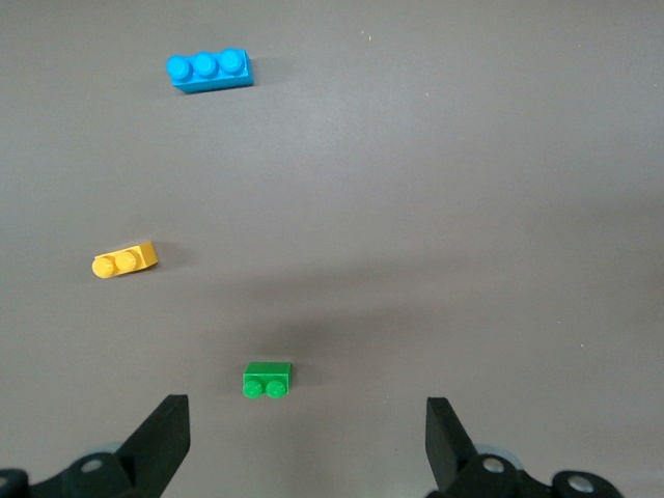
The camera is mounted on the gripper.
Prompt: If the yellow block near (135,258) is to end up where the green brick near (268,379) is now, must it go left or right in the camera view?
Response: Right

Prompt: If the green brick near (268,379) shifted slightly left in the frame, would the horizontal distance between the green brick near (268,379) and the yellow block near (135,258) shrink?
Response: Yes

